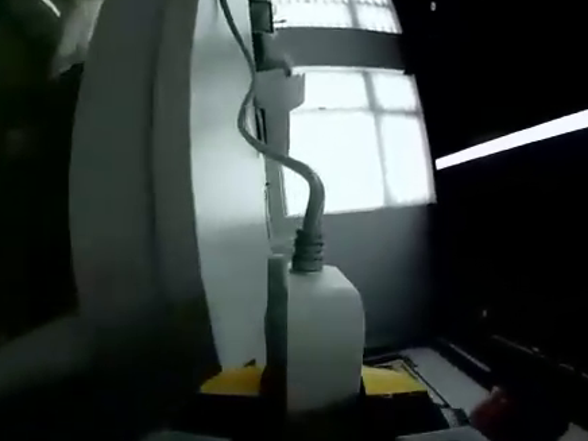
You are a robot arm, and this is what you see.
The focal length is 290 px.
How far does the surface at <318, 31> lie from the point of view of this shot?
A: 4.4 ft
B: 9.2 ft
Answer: B
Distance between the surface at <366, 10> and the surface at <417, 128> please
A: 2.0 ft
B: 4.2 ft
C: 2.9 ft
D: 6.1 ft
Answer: D
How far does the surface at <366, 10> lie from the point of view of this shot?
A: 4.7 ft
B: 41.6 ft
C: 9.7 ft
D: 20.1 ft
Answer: C
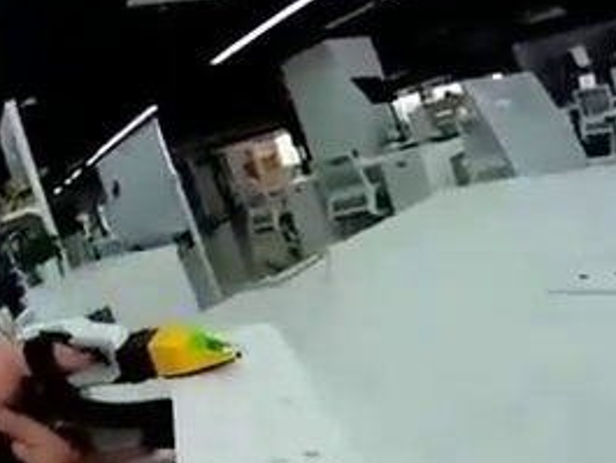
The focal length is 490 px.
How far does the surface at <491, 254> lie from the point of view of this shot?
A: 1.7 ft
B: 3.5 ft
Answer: A
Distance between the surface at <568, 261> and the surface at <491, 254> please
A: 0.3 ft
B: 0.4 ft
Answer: B
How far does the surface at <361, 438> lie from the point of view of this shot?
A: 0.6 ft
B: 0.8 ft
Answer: B
